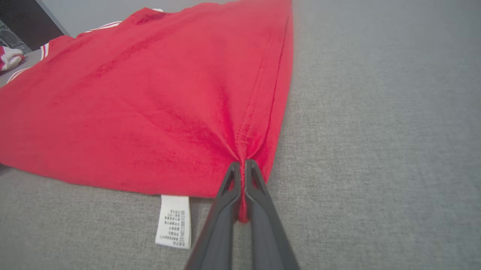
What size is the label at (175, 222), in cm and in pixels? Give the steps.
Real size: about 3.0 cm
Edges: (172, 246), (179, 196)
Size in pixels = sqrt((179 - 172)^2 + (246 - 196)^2) = 50 px
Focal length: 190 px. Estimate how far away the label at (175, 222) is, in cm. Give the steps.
Distance from the camera = focal length * real size / size in pixels = 190 * 3.0 / 50 = 11.4 cm
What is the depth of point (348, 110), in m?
0.136
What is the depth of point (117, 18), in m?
0.624
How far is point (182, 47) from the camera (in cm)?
21.5
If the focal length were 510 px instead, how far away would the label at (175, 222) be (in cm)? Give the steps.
Distance from the camera = focal length * real size / size in pixels = 510 * 3.0 / 50 = 30.6 cm
